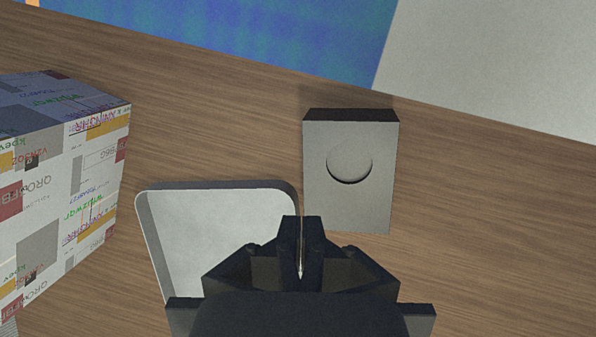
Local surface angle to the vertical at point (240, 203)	90°
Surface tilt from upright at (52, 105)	0°
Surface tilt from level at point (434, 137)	0°
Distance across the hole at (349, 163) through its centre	4.2 cm
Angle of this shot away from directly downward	24°
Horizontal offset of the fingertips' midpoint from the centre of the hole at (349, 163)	2.5 cm
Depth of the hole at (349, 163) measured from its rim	0.6 cm
